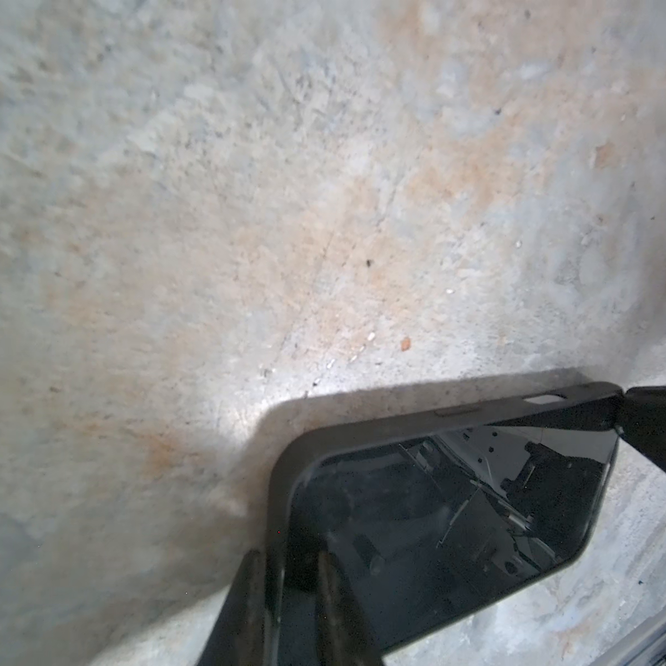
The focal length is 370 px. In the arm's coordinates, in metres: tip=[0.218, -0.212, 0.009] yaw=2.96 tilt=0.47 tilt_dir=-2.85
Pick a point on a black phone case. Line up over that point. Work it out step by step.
Black phone case: at (433, 418)
Going straight down, the gripper lands at: (278, 570)
Offset right in the picture ≈ 0.048 m
Offset up in the picture ≈ 0.030 m
Picture right, in the arm's axes = (cos(yaw), sin(yaw)) = (cos(2.96), sin(2.96)) = (-0.984, 0.181)
Picture up, in the arm's axes = (-sin(yaw), cos(yaw)) = (-0.181, -0.984)
Move = offset right · picture right + offset up · picture up = 0.048 · (-0.984, 0.181) + 0.030 · (-0.181, -0.984) = (-0.053, -0.021) m
New position = tip + move = (0.218, -0.212) + (-0.053, -0.021) = (0.165, -0.233) m
Distance to move = √((-0.053)² + (-0.021)²) = 0.057 m
Lined up already (within 0.02 m)? 0.057 ≥ 0.02, so no
